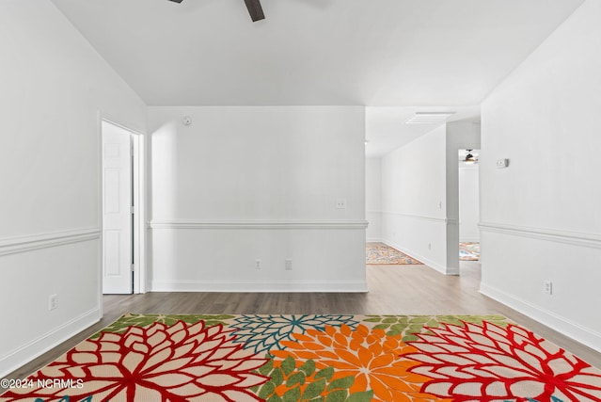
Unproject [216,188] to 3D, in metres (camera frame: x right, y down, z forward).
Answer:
(-1.13, -0.17, 4.28)

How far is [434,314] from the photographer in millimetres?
3319

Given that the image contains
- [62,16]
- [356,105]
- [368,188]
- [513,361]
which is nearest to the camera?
[513,361]

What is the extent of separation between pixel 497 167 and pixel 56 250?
15.6 feet

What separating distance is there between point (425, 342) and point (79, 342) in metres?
2.95

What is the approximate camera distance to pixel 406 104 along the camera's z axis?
4.24 meters

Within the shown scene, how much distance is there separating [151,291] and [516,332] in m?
4.21

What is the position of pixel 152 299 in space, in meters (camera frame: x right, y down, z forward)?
(-1.82, 1.22, 3.90)

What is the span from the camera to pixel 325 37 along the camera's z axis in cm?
314

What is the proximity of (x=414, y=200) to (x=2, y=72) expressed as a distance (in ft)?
21.9

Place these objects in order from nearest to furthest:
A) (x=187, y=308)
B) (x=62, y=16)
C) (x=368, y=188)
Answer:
(x=62, y=16)
(x=187, y=308)
(x=368, y=188)

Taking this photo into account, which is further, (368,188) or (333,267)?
(368,188)

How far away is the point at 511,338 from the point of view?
2763 millimetres

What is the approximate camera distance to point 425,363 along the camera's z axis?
2.31 m

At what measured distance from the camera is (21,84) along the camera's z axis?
2403 millimetres

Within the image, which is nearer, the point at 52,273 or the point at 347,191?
the point at 52,273

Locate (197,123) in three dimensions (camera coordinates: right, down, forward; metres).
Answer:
(-1.41, -1.05, 4.30)

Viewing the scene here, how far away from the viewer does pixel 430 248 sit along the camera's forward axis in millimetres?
6019

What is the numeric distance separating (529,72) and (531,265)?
6.60 feet

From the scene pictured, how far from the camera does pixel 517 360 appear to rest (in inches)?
93.5

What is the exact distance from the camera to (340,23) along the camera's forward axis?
2977mm

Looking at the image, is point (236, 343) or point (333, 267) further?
point (333, 267)

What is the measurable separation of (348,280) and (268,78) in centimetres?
274
